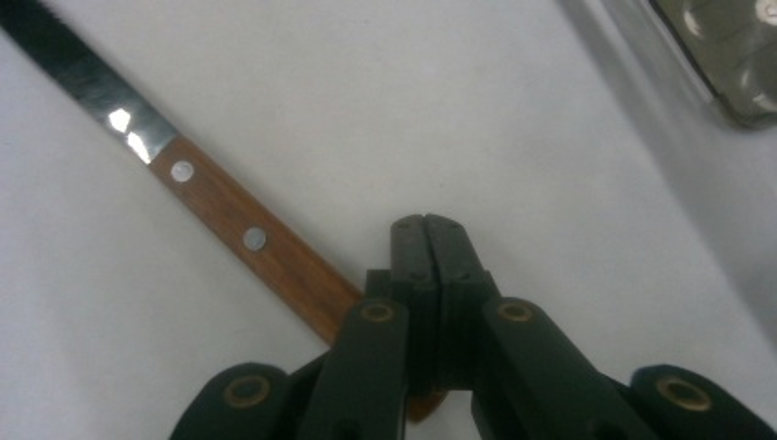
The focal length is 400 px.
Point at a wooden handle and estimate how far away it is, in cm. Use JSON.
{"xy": [292, 270], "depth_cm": 10.5}
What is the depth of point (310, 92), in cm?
11.9
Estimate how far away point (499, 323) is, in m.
0.065
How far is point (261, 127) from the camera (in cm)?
11.8
